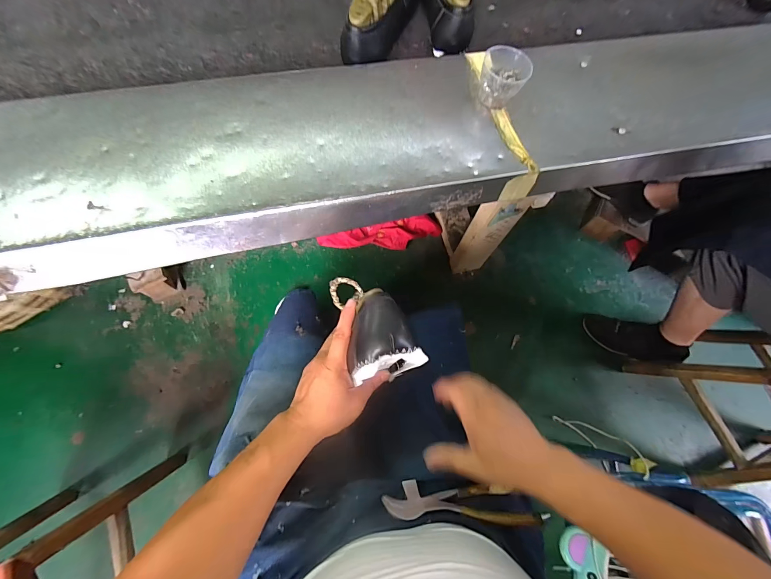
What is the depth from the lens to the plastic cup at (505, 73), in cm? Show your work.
Edge pixels: (501, 45), (501, 108)
Physical span across the view ≈ 8.6 cm
Span in the image = 108 - 45 = 63 px
Focal length ≈ 330 px
Distance from the camera = focal length * physical span / span in the image = 330 * 8.6 / 63 = 45.0 cm
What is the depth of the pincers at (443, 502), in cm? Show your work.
Edge pixels: (383, 505), (549, 514)
Physical span across the view ≈ 20.1 cm
Span in the image = sqrt((549 - 383)^2 + (514 - 505)^2) = 166 px
Distance from the camera = focal length * physical span / span in the image = 330 * 20.1 / 166 = 40.0 cm
